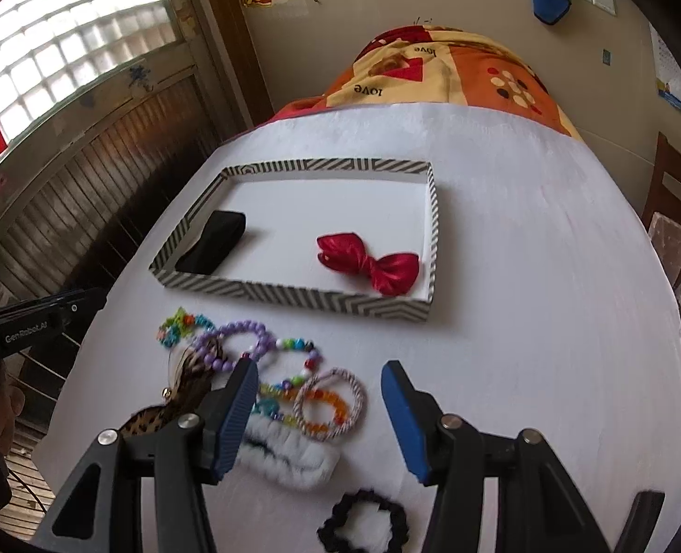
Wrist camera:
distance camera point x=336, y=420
I'd estimate 202 millimetres.
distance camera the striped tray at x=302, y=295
I'd estimate 257 millimetres.
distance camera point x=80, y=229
I'd estimate 345 millimetres.
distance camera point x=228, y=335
I'd estimate 266 millimetres.
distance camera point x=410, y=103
I'd estimate 421 millimetres.
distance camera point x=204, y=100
I'd estimate 573 millimetres.
